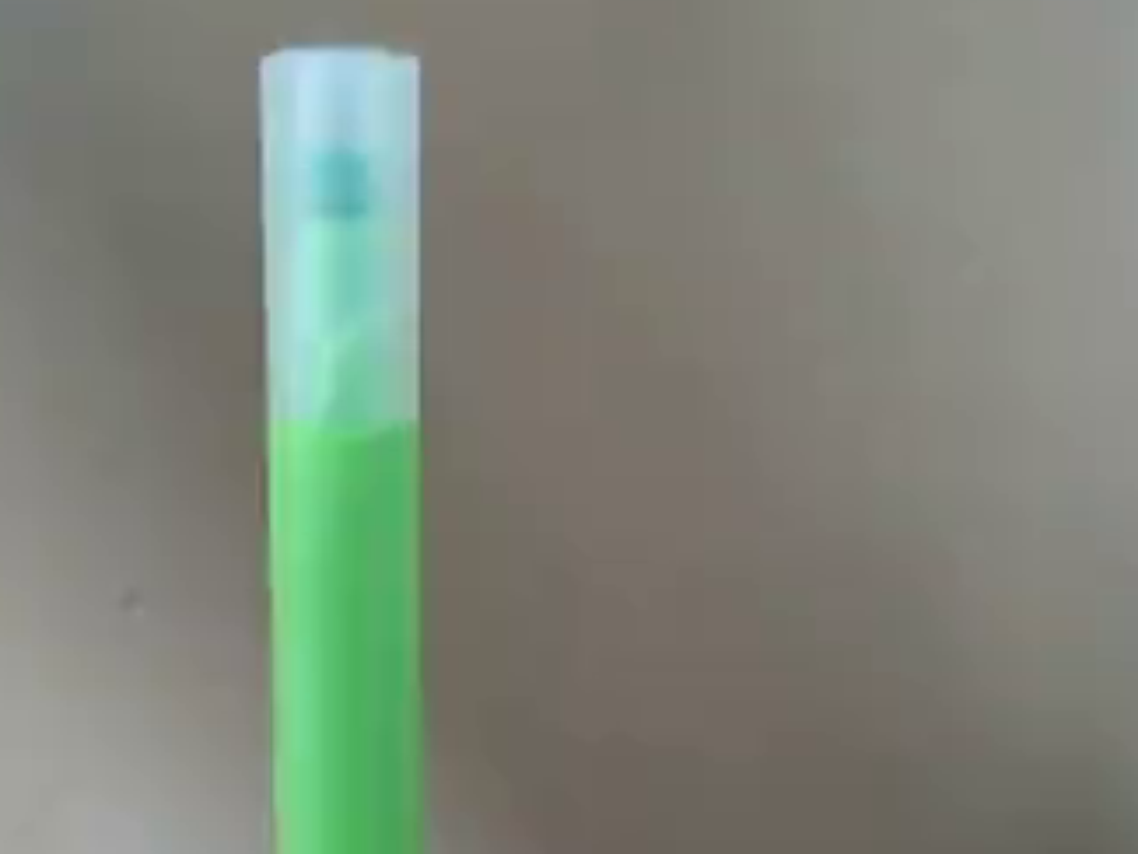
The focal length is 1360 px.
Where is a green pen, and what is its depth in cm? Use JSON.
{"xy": [344, 603], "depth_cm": 13.5}
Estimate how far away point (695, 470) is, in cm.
34.6
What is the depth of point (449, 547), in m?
0.350
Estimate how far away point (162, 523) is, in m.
0.351
